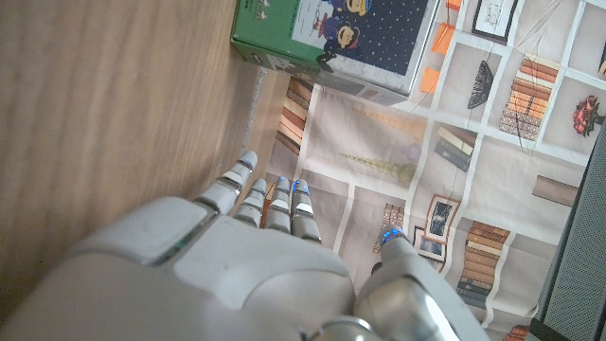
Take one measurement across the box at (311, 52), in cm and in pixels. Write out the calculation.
Real size ≈ 15.2 cm
Edge pixels: (240, 52), (422, 52)
Size in pixels = 422 − 240 = 182 px
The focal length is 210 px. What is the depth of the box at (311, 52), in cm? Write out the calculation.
Distance = focal length × real size / size in pixels = 210 × 15.2 / 182 = 17.5 cm
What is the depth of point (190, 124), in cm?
14.4
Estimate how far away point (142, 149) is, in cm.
10.7
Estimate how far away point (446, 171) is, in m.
0.554
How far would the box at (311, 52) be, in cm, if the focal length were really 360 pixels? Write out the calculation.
Distance = focal length × real size / size in pixels = 360 × 15.2 / 182 = 30.1 cm
